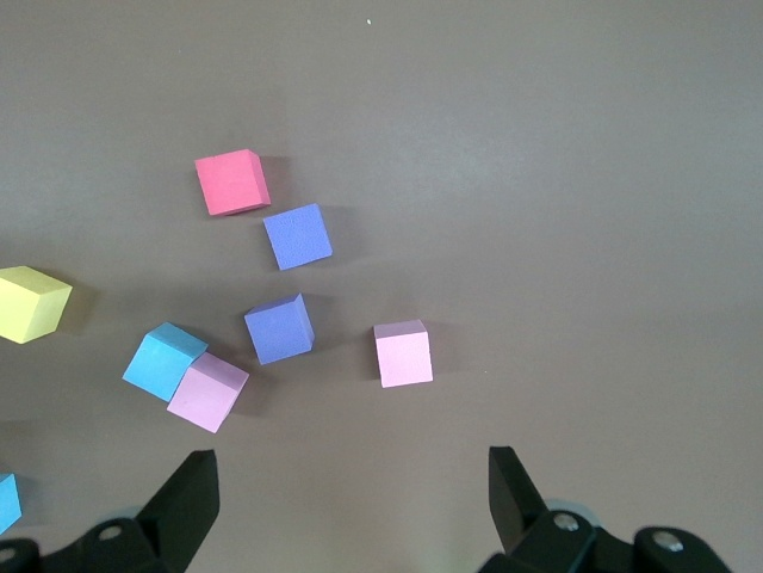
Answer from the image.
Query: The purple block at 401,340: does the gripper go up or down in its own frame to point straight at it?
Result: down
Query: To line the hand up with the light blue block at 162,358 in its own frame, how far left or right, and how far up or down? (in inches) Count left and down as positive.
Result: [9.4, 2.4]
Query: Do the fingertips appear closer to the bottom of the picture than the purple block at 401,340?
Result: yes
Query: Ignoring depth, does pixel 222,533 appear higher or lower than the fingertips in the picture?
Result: lower
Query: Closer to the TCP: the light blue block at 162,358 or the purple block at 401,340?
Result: purple block
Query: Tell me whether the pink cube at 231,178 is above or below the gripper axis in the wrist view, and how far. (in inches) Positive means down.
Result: -5.5
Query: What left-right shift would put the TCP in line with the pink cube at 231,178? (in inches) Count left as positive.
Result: 5.9
